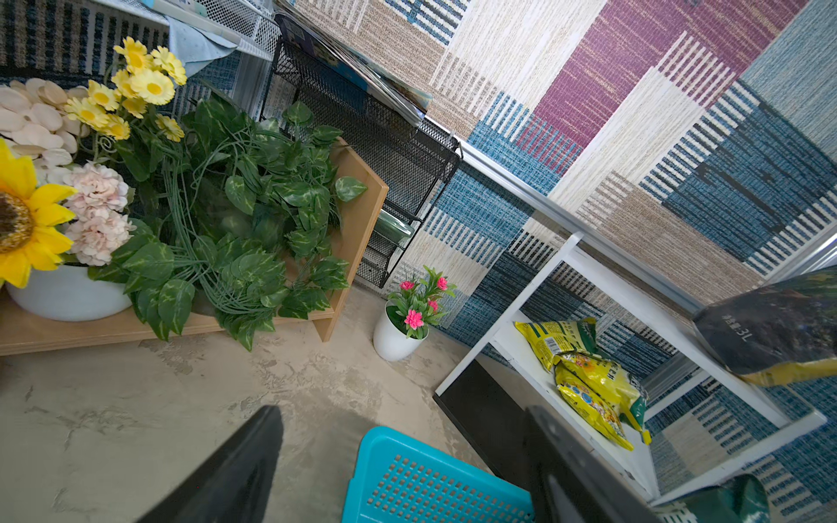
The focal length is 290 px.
With depth held fixed, what translation aligns the gripper with the blue basket at x=411, y=483?
A) right 0.008 meters, up 0.295 meters
B) right 0.008 meters, down 0.295 meters
B)
Where's the flower pot at x=62, y=295 relative to the claw, left or right?
A) right
B) left
B)
Depth estimate for the blue basket at x=411, y=483, please.
A) 0.345 meters
B) 0.168 meters
C) 0.710 meters
D) 0.082 meters
A)
